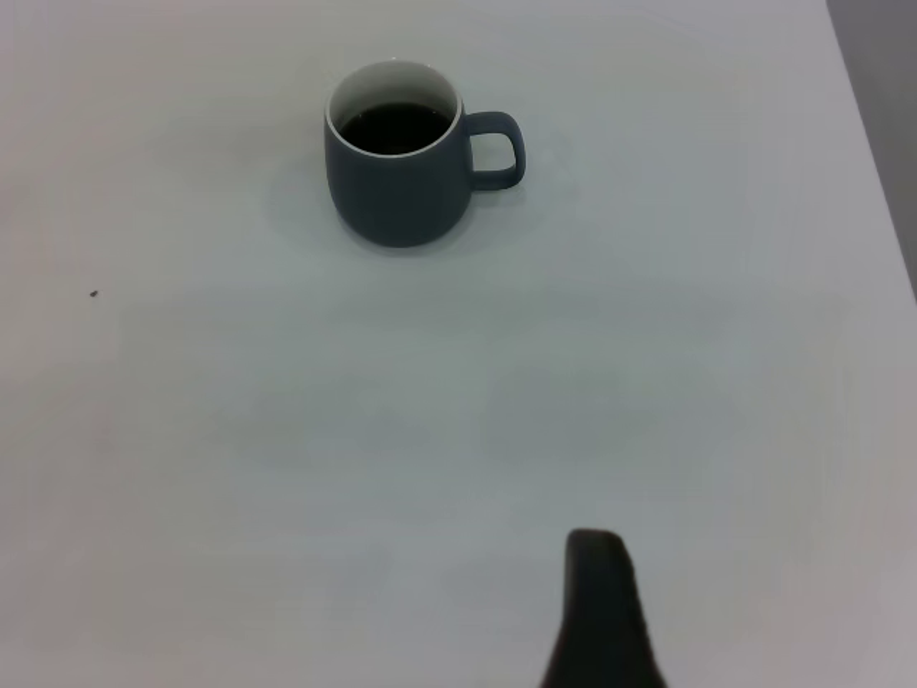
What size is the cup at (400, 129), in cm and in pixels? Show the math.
Physical size ≈ 11.3 cm
Edge pixels: (359, 70), (461, 217)
Size in the image = √((461 - 359)² + (217 - 70)²) = 179 px
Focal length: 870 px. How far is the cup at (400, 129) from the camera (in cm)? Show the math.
Depth = focal length · physical size / size in the image = 870 · 11.3 / 179 = 54.9 cm
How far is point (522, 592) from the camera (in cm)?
47.0
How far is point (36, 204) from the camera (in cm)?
60.0
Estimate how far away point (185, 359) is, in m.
0.541
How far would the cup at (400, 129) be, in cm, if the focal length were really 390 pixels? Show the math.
Depth = focal length · physical size / size in the image = 390 · 11.3 / 179 = 24.6 cm
